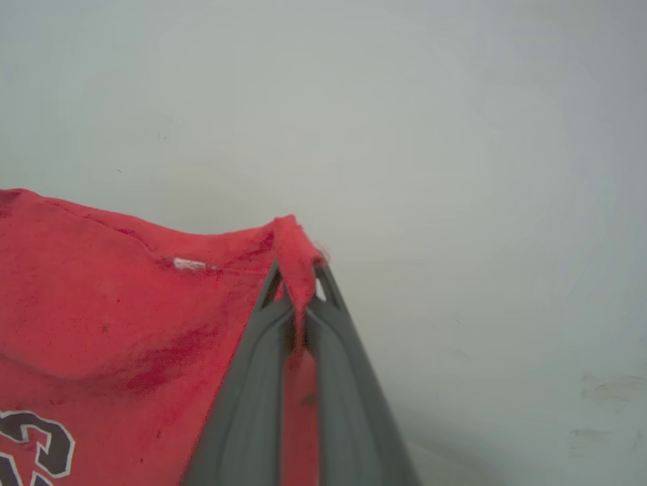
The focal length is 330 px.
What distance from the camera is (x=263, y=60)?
42.4 cm

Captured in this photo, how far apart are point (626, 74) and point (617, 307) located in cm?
26.0

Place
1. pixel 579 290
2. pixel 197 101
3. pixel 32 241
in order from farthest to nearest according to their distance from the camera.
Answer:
pixel 197 101 > pixel 579 290 > pixel 32 241

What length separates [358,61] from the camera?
1.280ft

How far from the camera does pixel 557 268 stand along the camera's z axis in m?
0.413

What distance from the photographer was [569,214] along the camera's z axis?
0.386 m

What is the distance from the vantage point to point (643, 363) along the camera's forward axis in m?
0.422

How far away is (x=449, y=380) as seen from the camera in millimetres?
527

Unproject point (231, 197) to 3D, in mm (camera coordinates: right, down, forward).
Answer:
(-150, -75, 524)

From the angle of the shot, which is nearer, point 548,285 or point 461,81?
point 461,81

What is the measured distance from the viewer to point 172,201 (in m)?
0.568

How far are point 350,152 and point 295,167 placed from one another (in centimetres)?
8.3

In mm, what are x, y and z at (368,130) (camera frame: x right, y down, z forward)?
(56, -142, 418)

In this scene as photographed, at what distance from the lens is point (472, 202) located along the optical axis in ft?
1.358

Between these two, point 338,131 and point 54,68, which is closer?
point 338,131

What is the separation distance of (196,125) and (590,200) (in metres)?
0.521

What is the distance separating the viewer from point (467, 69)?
36.1 cm

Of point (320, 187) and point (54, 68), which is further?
point (54, 68)

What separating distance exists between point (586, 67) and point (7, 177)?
1.101m

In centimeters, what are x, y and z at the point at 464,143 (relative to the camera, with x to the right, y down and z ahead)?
(16.1, -11.6, 39.1)

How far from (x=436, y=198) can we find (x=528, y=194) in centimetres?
9.8

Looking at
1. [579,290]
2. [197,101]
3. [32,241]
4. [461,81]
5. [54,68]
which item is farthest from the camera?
[54,68]

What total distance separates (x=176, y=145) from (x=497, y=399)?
2.096 ft
